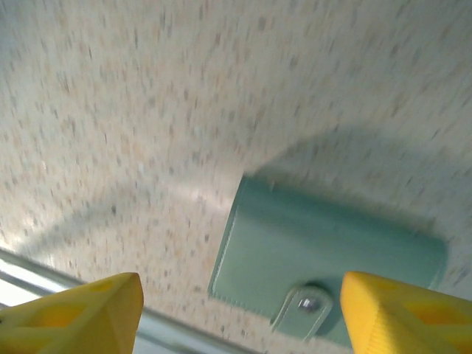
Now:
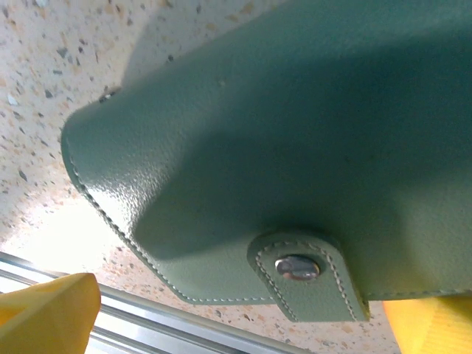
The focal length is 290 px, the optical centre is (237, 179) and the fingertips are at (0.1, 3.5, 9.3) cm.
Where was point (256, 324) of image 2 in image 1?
[238, 325]
